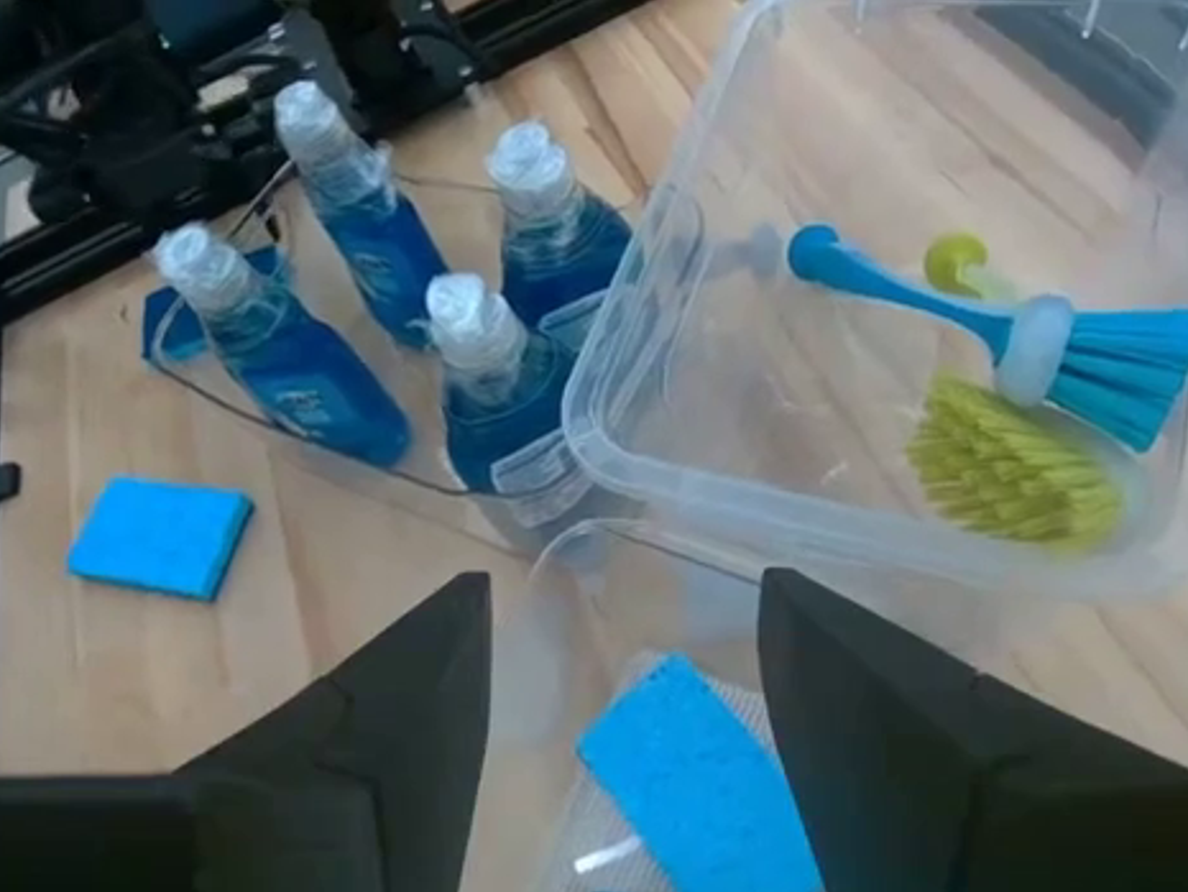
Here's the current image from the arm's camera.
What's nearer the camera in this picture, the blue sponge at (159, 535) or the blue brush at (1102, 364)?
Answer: the blue brush
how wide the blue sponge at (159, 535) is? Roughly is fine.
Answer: 7 cm
